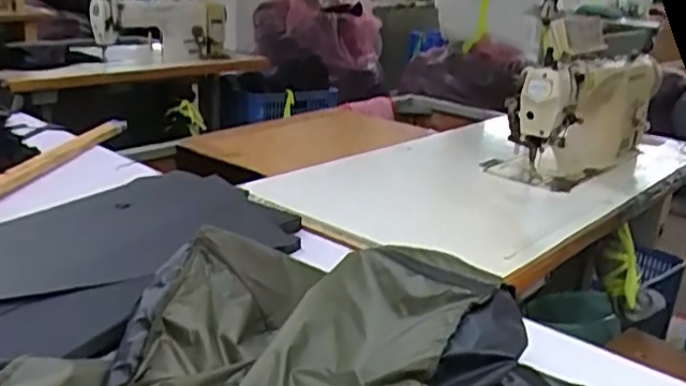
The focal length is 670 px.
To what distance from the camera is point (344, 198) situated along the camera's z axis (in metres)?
1.377

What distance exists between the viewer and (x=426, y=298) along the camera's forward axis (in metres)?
0.632

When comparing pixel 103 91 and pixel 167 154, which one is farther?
pixel 103 91

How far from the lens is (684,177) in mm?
1501

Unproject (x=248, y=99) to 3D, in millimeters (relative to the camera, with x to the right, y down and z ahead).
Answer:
(-354, -350, 2494)

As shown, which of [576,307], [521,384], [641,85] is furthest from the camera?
[576,307]

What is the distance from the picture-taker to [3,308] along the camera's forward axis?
71.9 centimetres

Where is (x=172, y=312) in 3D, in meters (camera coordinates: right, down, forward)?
(-0.158, 0.110, 0.616)

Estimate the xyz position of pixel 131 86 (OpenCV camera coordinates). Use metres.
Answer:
(-0.682, -0.344, 2.153)

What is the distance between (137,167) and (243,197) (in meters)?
0.257

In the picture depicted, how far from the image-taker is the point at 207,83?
254.7cm

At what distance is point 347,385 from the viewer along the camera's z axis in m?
0.571

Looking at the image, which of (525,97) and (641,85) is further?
(641,85)

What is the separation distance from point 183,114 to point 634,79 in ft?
4.916

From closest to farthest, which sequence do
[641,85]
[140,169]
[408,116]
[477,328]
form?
[477,328] < [140,169] < [641,85] < [408,116]

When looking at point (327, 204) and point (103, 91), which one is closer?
point (327, 204)

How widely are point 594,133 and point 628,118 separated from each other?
0.162 m

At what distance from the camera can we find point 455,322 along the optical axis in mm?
595

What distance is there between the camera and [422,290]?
63.9 centimetres

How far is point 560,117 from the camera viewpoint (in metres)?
1.317

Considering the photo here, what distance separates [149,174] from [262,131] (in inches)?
17.96

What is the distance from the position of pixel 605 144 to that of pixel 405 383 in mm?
1101

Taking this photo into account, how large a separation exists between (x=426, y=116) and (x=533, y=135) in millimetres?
760
